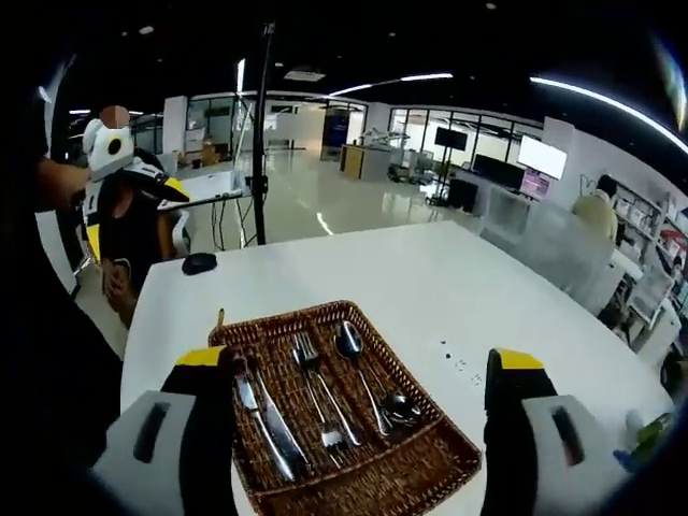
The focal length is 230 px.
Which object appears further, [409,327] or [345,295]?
[345,295]

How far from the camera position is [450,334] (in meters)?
0.404

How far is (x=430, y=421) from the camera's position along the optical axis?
22.1 cm

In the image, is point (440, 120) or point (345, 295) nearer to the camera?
point (345, 295)

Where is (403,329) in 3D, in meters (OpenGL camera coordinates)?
(0.090, -0.150, -0.411)

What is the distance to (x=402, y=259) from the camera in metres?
0.637

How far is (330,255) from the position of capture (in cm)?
61.3

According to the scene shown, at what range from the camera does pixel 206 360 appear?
7.5 centimetres

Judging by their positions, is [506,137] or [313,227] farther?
[506,137]

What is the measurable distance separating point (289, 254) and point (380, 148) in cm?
497.3

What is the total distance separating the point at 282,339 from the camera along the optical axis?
351mm

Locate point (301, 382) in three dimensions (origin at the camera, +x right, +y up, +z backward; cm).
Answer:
(-8.2, -19.3, -28.9)

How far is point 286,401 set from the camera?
25.4cm

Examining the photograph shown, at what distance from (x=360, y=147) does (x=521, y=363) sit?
5340 millimetres

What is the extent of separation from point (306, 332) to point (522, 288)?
2.077 ft

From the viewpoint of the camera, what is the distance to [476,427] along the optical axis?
0.230 meters

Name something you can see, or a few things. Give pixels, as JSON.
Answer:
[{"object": "wicker tray", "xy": [430, 473]}]

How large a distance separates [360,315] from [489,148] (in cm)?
581.8
